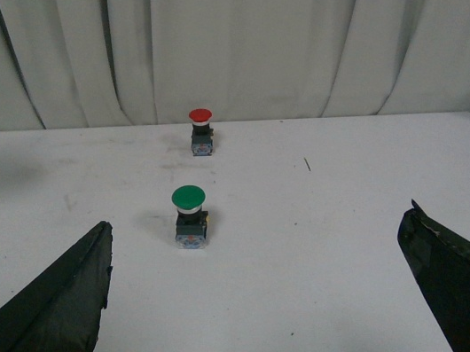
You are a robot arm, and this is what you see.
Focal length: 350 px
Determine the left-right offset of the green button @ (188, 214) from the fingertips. 38 millimeters to the left
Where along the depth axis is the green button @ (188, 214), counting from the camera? 394 millimeters
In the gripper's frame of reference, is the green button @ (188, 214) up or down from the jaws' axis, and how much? 196 millimeters down
